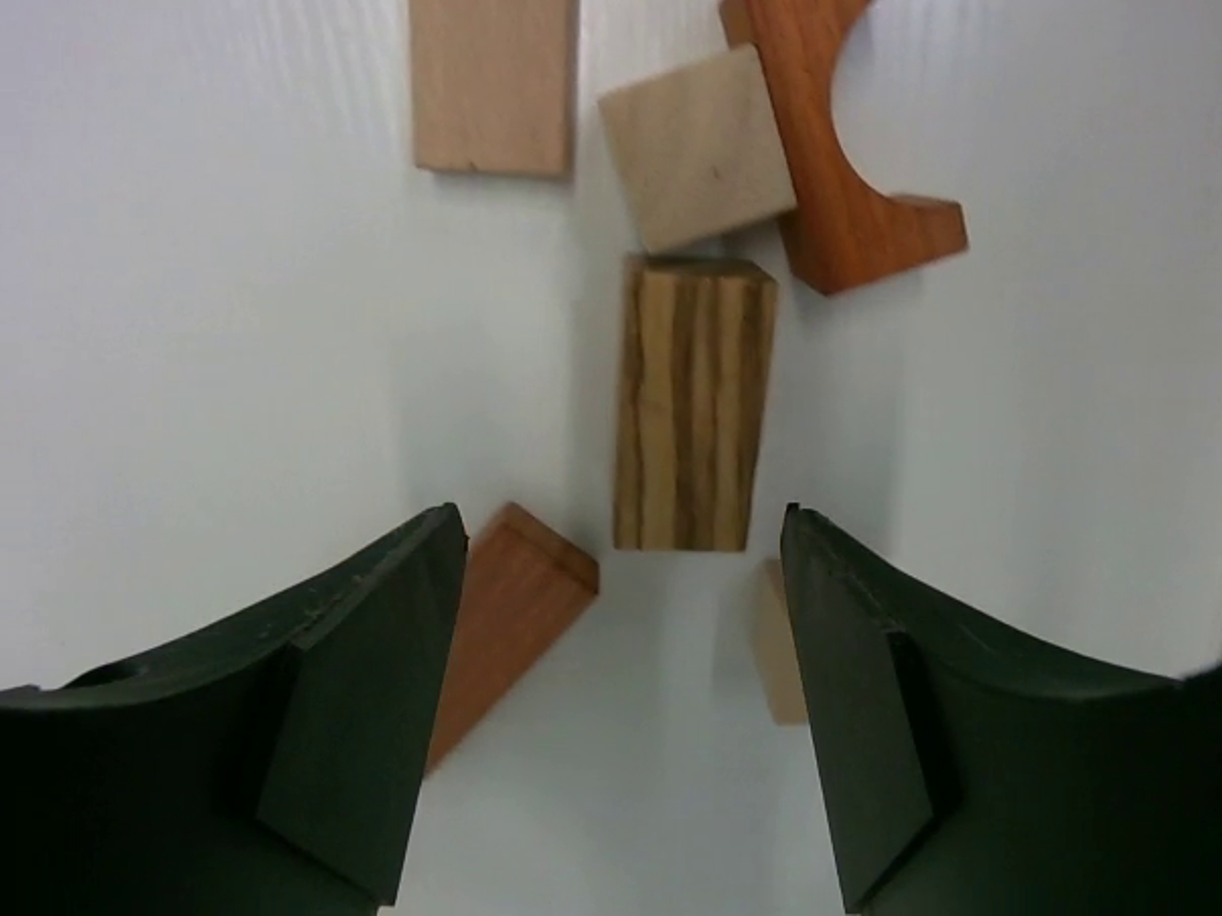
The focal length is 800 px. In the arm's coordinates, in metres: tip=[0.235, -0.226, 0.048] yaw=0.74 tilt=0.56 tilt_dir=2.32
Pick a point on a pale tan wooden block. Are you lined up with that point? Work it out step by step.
Pale tan wooden block: at (696, 146)
Spot straight below the gripper: (623, 493)
Gap right in the image: about 0.014 m
Gap up in the image: about 0.069 m
Image right, in the arm's axes = (cos(yaw), sin(yaw)) = (cos(0.74), sin(0.74)) = (0.738, 0.674)
Image up, in the arm's axes = (-sin(yaw), cos(yaw)) = (-0.674, 0.738)
Move = gap right * image right + gap up * image up = 0.014 * (0.738, 0.674) + 0.069 * (-0.674, 0.738) = (-0.036, 0.060) m
New position = tip + move = (0.235, -0.226) + (-0.036, 0.060) = (0.199, -0.166) m
Length of the move = sqrt((-0.036)^2 + 0.060^2) = 0.070 m
Lined up (within 0.02 m)? 0.070 >= 0.02, so no
